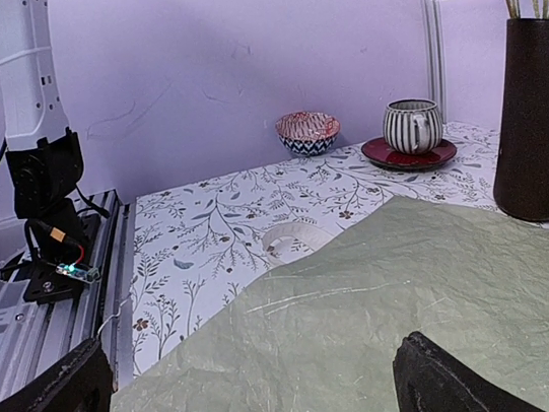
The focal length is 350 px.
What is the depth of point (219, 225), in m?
0.415
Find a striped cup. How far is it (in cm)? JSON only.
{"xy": [412, 121], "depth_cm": 47.2}
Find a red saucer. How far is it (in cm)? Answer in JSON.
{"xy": [375, 149], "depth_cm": 54.3}
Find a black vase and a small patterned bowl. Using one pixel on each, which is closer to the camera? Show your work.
Black vase: at (534, 161), depth ≈ 26.9 cm
Small patterned bowl: at (309, 133), depth ≈ 61.1 cm
Comparison: 26.9 < 61.1
Closer to the camera: black vase
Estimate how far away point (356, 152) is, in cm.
59.0
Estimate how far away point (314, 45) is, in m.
0.620
